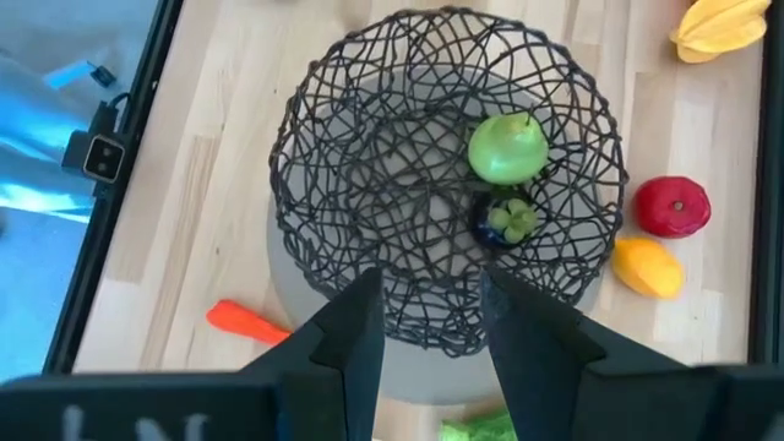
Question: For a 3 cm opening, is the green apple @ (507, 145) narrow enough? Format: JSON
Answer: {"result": false}

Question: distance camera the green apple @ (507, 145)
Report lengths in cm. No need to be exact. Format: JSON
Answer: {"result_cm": 37}

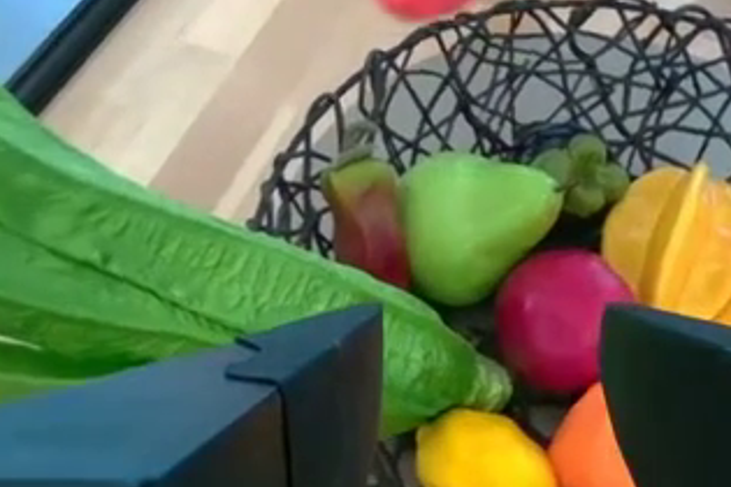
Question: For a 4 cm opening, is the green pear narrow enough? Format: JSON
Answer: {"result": false}

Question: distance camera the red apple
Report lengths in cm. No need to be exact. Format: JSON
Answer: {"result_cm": 35}

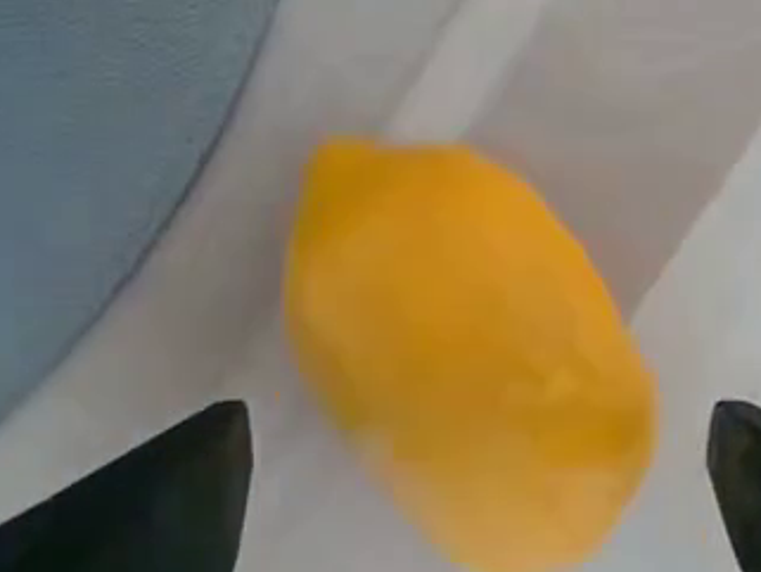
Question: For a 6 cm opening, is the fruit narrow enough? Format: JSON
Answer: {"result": true}

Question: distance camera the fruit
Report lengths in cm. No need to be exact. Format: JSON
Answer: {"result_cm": 11}

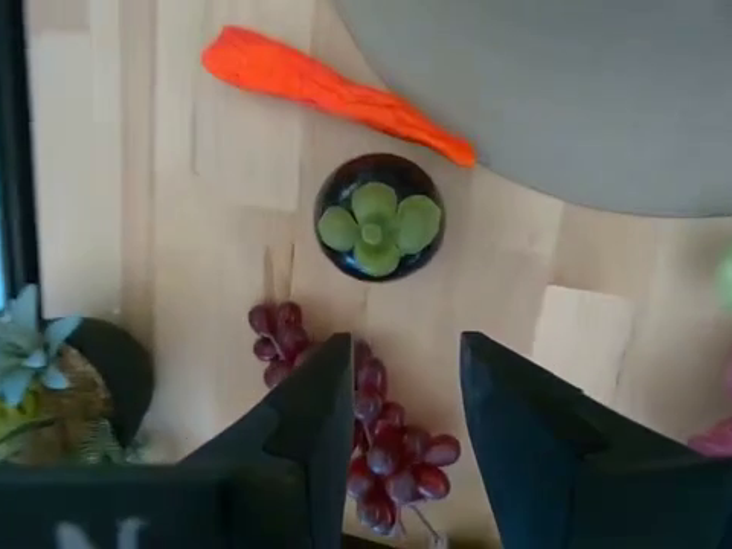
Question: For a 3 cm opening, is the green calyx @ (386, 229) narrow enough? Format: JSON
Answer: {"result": false}

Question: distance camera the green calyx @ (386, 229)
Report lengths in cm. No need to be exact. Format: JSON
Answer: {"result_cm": 22}

